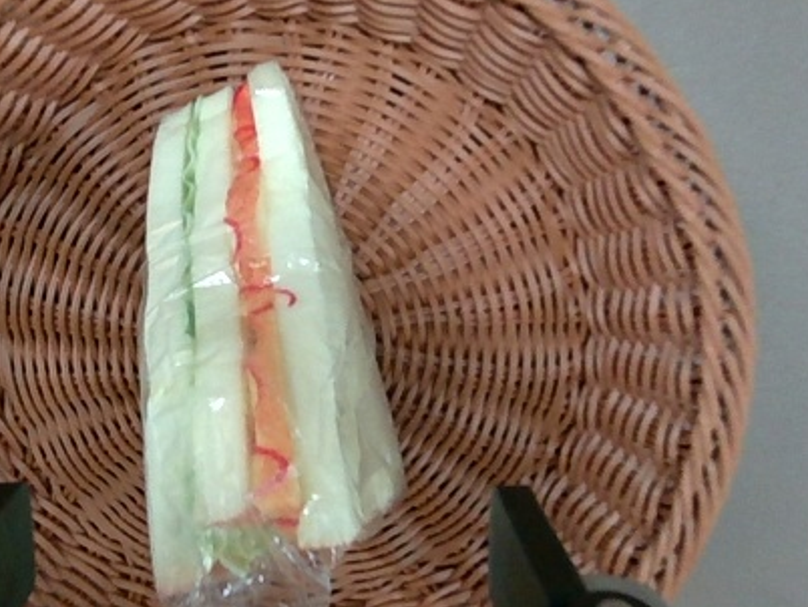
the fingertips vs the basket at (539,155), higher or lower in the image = lower
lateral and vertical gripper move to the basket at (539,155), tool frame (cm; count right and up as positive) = [8.6, 6.6]
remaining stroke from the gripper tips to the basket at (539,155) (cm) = 11.5
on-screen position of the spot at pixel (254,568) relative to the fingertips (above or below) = below
